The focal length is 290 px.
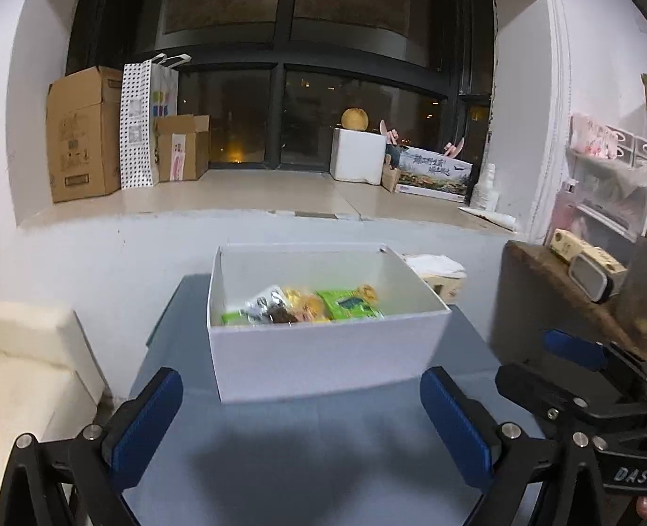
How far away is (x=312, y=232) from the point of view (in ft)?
2.010

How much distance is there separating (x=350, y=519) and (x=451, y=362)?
301 millimetres

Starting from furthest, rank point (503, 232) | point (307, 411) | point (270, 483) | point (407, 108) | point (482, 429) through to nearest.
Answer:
1. point (407, 108)
2. point (503, 232)
3. point (307, 411)
4. point (270, 483)
5. point (482, 429)

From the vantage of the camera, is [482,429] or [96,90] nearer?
[482,429]

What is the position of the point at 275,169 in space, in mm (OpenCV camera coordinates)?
(-179, -362, 1063)

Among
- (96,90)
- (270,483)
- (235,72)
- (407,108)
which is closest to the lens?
(270,483)

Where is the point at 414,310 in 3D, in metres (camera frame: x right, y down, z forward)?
(0.137, 0.069, 0.413)

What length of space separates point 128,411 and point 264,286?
0.411 meters

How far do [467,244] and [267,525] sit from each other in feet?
2.416

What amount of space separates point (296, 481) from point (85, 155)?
0.900m

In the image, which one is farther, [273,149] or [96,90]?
[273,149]

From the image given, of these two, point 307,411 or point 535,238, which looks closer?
point 307,411

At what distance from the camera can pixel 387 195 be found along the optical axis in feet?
2.830

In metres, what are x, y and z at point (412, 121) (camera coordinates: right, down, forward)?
(0.382, -0.599, 1.075)

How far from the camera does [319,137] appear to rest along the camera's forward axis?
1058 millimetres

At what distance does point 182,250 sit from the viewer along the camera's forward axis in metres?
0.573

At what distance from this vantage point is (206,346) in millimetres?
389

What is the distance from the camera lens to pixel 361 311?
0.460m

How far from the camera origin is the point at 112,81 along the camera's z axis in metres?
0.528

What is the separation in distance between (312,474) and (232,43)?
1.211m

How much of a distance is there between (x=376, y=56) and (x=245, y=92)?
522 millimetres

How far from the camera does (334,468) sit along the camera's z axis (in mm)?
251

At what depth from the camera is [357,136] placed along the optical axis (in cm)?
88.8
